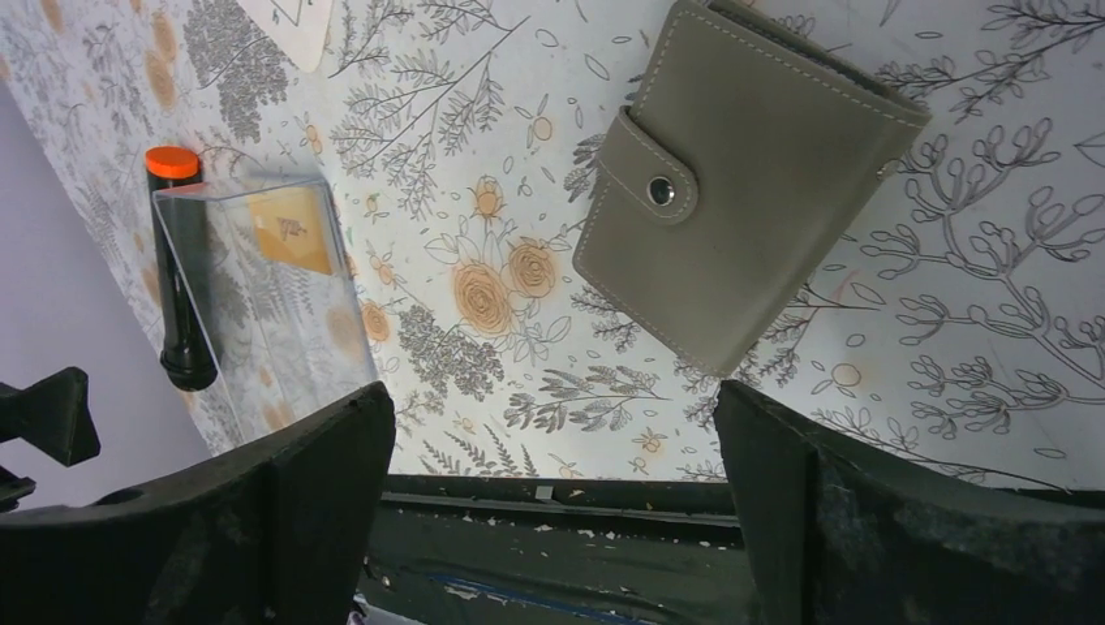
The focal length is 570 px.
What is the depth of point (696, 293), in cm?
19.7
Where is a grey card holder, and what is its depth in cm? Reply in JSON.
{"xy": [761, 133], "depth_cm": 16.3}
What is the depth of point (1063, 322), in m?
0.153
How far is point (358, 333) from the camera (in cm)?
37.9
